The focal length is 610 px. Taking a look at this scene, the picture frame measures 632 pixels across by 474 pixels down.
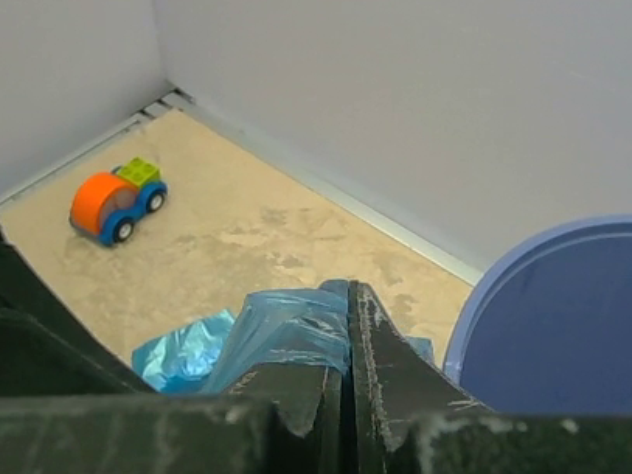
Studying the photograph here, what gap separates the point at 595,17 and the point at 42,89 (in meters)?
0.576

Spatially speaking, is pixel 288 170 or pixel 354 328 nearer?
pixel 354 328

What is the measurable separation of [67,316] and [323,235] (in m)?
0.494

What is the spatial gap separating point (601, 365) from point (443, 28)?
308mm

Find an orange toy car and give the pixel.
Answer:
[118, 202]

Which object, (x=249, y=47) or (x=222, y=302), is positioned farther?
(x=249, y=47)

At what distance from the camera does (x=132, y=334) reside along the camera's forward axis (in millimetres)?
570

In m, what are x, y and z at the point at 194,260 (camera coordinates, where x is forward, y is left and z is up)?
(0.630, 0.122, -0.023)

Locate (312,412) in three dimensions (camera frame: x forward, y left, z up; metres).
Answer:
(0.073, 0.000, -0.021)

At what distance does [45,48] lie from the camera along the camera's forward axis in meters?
0.675

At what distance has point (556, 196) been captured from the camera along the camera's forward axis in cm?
54.4

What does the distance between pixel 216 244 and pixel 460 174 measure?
260 millimetres

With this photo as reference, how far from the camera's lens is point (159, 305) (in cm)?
59.2

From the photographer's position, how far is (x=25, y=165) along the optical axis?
0.719 m

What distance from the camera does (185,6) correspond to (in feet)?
2.372

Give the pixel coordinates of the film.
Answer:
(286, 322)

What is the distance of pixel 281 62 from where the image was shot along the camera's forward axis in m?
0.676

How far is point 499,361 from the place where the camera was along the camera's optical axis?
1.118ft

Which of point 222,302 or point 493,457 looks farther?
point 222,302
